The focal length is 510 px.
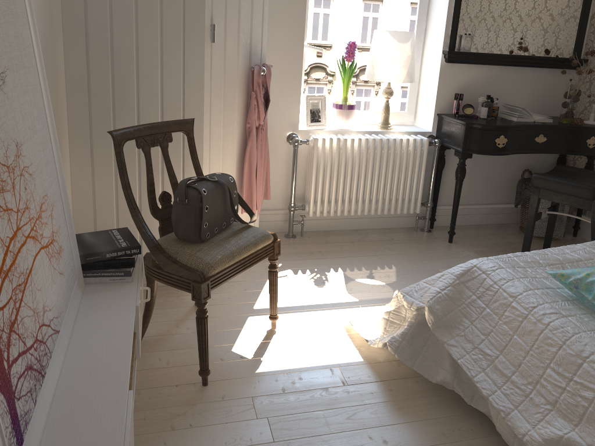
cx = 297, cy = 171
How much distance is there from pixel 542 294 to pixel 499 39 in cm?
227

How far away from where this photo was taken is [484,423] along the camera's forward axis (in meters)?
1.81

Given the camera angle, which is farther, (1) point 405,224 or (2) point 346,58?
(1) point 405,224

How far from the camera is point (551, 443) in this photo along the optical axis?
1.38 metres

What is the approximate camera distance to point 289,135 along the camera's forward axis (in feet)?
10.7

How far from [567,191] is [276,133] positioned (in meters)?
1.73

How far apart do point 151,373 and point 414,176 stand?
7.01 ft

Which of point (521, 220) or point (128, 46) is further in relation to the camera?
point (521, 220)

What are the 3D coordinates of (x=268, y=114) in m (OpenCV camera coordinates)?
(-0.18, -0.36, 3.21)

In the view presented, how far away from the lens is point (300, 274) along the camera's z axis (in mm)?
2839

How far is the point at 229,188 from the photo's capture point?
2.10 metres

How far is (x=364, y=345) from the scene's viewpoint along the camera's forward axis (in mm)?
2220

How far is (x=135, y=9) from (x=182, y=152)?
68 centimetres

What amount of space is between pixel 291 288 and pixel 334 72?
5.13ft

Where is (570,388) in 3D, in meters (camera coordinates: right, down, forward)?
(0.75, 0.60, 1.42)

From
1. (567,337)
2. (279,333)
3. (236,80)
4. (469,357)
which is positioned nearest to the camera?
(567,337)

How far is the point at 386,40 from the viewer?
10.7 ft

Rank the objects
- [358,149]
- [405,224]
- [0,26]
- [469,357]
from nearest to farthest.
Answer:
[0,26] → [469,357] → [358,149] → [405,224]

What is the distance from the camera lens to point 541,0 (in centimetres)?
347

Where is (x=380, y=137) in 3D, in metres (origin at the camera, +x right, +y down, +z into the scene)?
(0.53, -0.21, 3.28)

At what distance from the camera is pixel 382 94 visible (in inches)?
136

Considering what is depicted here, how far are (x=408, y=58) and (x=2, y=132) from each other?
2659mm

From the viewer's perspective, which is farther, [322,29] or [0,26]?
[322,29]
